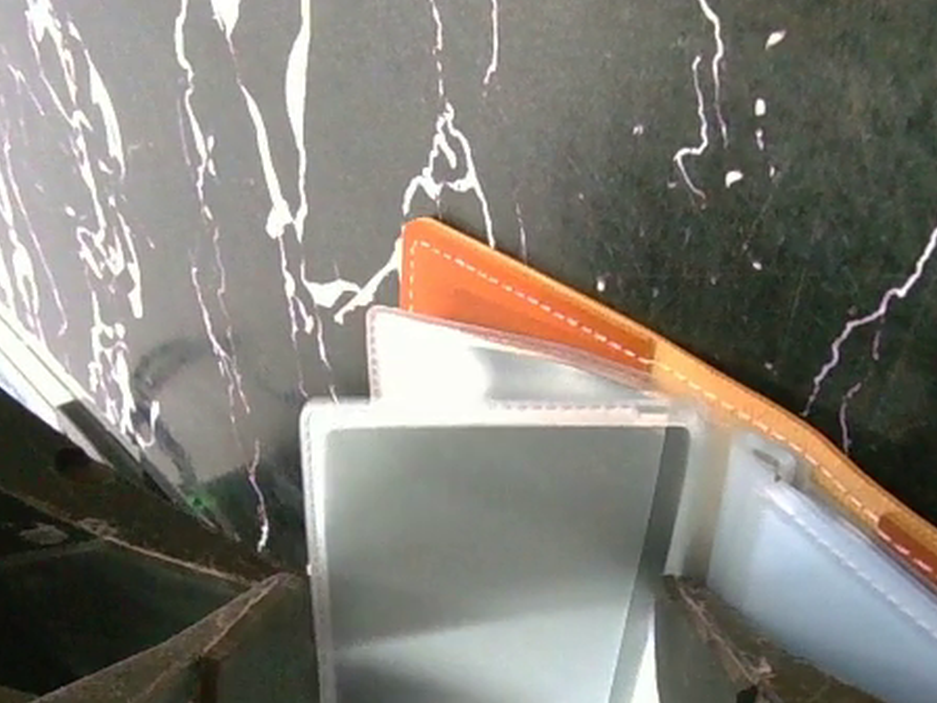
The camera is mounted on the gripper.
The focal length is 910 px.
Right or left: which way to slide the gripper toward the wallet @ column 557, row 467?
Right
